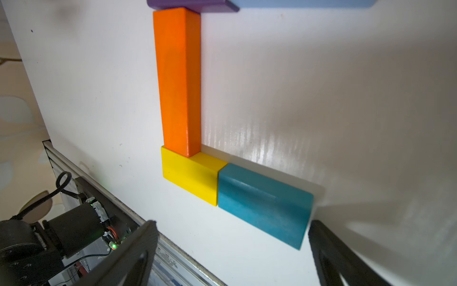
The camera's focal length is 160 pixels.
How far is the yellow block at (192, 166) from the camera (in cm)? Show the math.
Physical size ≈ 3.2 cm
Endpoints: (184, 189), (198, 152)
Apparent size = sqrt((198 - 184)^2 + (189 - 152)^2) = 40 px
Depth = focal length * physical size / apparent size = 160 * 3.2 / 40 = 12.8 cm
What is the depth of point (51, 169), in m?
0.48
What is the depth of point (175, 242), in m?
0.19
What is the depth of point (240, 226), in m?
0.13
